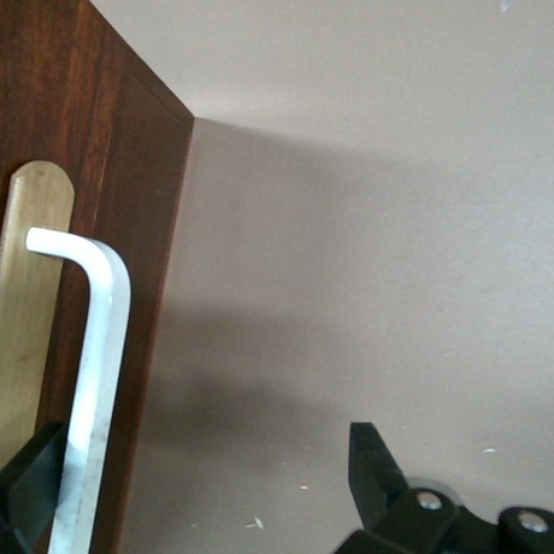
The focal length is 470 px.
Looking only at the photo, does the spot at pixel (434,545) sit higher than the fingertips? No.
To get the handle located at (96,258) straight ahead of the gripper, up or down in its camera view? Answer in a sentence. In this camera frame, the fingers aim at the handle located at (96,258) once they move up.
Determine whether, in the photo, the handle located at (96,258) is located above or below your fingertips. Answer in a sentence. The handle located at (96,258) appears above the fingertips in the photo.
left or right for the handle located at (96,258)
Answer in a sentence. To bring the tool in line with the handle located at (96,258), nudge it left.
